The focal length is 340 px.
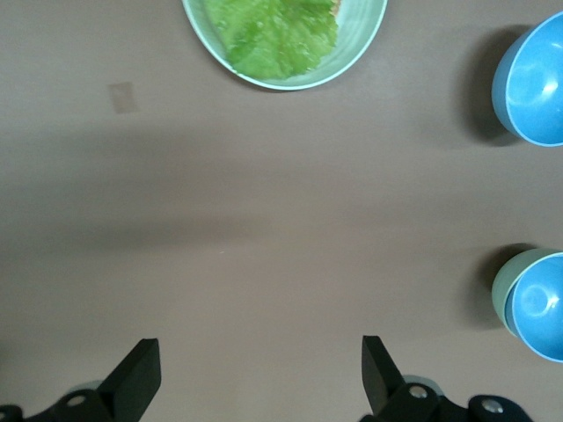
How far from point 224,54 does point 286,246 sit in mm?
226

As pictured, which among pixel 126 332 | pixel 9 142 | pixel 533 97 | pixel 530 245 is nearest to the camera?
pixel 9 142

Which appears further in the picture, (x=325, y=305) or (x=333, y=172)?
(x=325, y=305)

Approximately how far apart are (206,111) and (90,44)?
125 millimetres

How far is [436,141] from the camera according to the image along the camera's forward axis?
1.341 ft

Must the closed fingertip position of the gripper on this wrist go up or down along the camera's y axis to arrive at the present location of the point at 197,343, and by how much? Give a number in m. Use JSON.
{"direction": "down", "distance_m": 0.110}

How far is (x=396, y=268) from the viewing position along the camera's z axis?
1.501ft

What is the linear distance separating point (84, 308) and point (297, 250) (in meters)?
0.274

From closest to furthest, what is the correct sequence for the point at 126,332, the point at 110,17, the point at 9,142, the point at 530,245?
the point at 110,17
the point at 9,142
the point at 126,332
the point at 530,245

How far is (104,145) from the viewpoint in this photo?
1.188ft

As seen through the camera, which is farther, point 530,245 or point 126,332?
point 530,245

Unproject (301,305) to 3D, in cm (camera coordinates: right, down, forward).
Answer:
(2.3, 12.2, 45.6)

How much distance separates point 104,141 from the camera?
361 mm

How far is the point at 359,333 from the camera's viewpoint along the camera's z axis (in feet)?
1.587

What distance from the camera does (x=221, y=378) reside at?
479mm

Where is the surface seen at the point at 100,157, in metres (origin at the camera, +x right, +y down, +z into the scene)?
(-0.198, -0.062, 0.365)

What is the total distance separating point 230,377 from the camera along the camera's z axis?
480 mm

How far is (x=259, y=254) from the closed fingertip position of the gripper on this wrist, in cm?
26.2

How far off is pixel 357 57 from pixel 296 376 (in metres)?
0.427

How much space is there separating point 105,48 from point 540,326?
64.8cm

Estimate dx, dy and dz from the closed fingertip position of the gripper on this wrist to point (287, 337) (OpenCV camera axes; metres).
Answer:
(0.014, 0.107, 0.305)

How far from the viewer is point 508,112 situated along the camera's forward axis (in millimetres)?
348

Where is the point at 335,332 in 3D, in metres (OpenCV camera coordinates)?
(0.072, 0.166, 0.478)

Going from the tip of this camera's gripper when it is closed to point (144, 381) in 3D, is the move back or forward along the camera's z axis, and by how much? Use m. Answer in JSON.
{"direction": "back", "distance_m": 0.031}

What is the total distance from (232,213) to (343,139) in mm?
155

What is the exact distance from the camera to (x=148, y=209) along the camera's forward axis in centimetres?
39.0

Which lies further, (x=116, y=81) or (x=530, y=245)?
(x=530, y=245)
